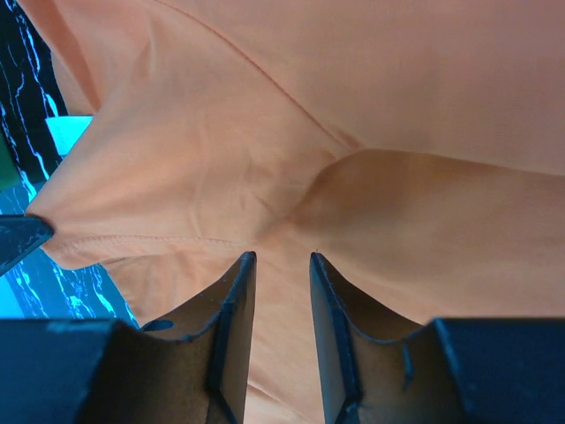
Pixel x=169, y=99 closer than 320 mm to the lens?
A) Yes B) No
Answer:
A
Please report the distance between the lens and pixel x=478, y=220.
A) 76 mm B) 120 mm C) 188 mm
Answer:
B
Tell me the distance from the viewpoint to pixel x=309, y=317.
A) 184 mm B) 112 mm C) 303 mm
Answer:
A
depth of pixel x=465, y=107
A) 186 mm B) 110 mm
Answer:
B
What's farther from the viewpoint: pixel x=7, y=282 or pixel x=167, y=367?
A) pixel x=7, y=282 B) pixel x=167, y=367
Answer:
A
